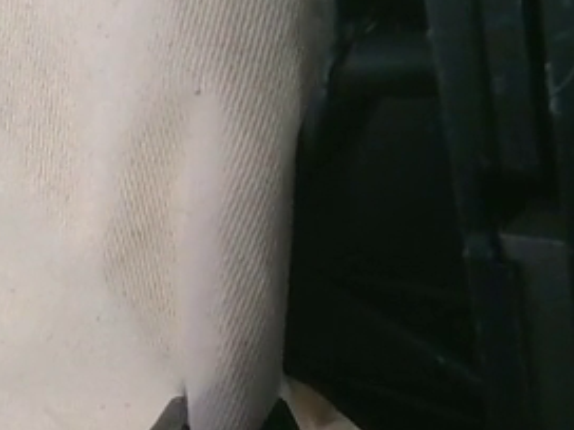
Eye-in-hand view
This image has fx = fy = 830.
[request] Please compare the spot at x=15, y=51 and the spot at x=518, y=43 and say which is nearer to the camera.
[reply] The spot at x=518, y=43.
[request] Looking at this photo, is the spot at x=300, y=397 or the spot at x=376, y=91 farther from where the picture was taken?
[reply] The spot at x=300, y=397.
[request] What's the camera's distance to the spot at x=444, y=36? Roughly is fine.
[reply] 77 mm.
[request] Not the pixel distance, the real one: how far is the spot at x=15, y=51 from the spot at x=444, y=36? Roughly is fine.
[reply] 115 mm.
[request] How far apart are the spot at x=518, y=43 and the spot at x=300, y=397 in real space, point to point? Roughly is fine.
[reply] 93 mm.
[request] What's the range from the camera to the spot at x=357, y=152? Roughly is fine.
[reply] 115 mm.
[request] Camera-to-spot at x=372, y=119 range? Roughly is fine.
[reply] 110 mm.
